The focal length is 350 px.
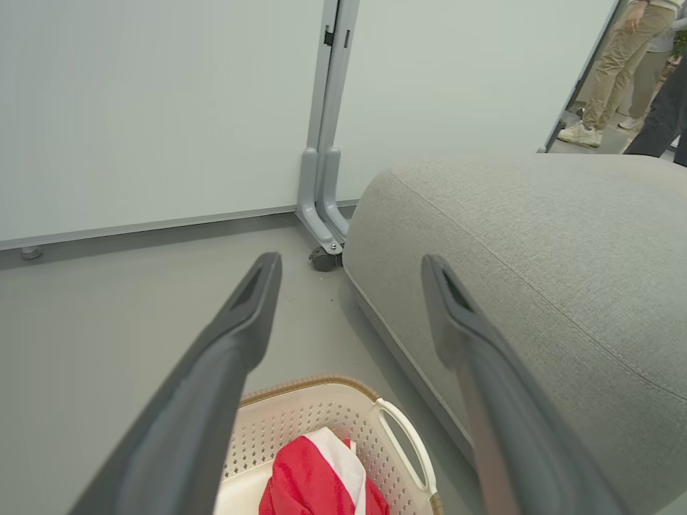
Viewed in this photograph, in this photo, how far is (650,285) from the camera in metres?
0.39

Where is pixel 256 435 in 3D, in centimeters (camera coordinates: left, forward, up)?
(11.3, 45.6, -23.1)

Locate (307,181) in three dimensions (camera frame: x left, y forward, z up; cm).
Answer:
(9.3, 89.2, 19.7)

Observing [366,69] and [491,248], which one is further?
[366,69]

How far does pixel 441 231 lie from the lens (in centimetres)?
49.0

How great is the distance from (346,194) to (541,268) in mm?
669

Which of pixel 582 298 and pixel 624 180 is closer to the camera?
pixel 582 298

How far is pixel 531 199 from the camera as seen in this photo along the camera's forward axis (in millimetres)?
520

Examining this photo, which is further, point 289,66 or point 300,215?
point 300,215

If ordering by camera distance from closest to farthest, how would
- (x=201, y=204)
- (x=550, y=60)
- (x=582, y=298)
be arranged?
(x=582, y=298)
(x=201, y=204)
(x=550, y=60)

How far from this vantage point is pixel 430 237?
49.9 cm

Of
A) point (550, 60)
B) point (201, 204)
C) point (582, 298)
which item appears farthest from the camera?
point (550, 60)

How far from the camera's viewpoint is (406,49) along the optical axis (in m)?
0.82

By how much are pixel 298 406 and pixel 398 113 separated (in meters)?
0.77

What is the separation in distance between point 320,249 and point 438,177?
1.238 feet

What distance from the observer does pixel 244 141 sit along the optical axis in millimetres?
763

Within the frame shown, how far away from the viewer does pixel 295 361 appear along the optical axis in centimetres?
65.2

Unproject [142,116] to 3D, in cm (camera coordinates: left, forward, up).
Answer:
(37.7, 63.2, 26.5)

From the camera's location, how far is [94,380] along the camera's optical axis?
553 millimetres

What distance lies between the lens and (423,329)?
1.688ft

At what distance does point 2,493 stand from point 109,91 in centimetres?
61.4

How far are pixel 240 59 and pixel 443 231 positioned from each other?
51.7 centimetres

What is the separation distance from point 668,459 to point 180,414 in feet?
1.44
